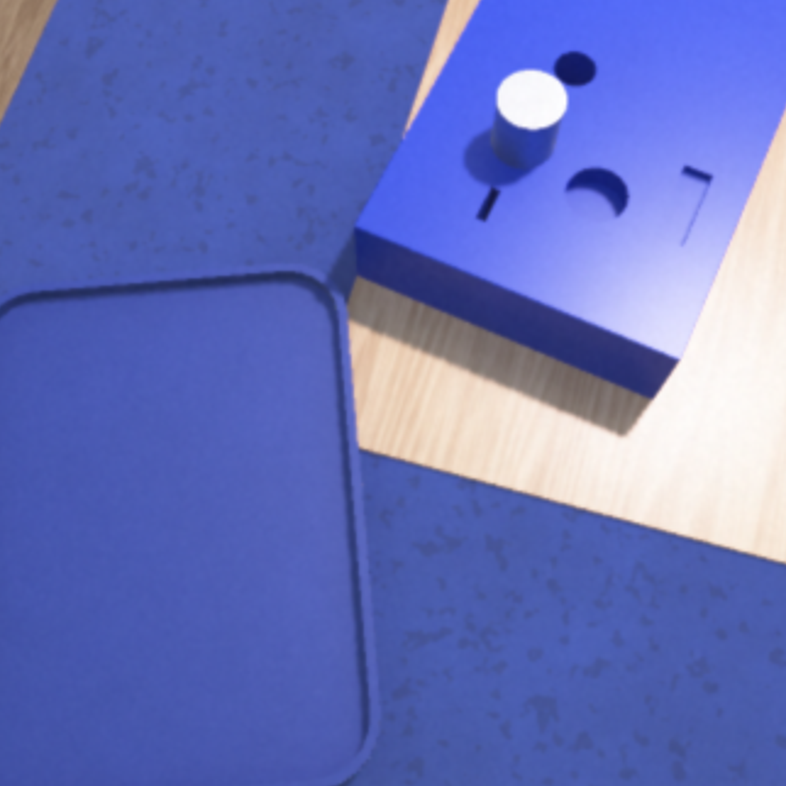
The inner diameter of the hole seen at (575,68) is 2 cm.
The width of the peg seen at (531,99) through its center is 3 cm.
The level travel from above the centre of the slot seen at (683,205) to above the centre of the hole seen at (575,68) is 8 cm.
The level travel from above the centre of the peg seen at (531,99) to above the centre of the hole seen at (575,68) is 5 cm.
